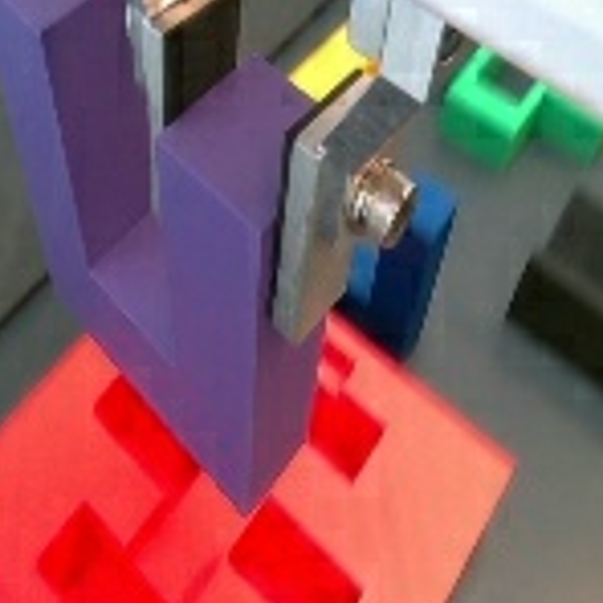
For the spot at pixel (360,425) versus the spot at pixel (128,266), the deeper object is the spot at pixel (360,425).
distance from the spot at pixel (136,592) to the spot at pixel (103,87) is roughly 24.0 centimeters
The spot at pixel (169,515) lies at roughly 33.6 centimeters from the camera.
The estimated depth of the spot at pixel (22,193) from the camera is 44.9 centimeters.
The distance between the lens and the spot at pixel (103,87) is 17.7 centimeters.
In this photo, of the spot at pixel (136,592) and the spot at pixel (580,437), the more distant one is the spot at pixel (580,437).
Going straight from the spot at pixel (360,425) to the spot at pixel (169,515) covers 11.9 centimeters.
